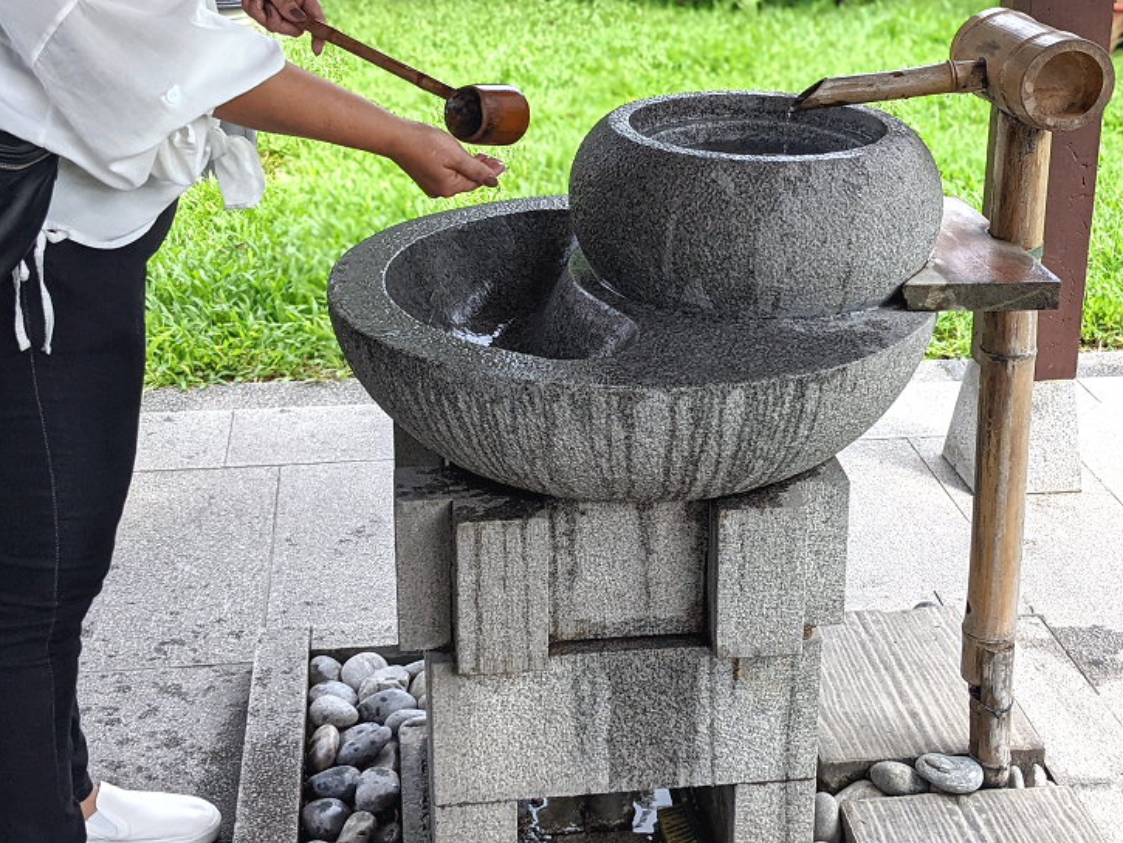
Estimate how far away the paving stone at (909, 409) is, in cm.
339.8
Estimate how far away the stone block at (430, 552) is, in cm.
165.2
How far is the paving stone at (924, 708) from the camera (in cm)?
218.6
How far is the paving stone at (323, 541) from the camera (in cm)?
276.8
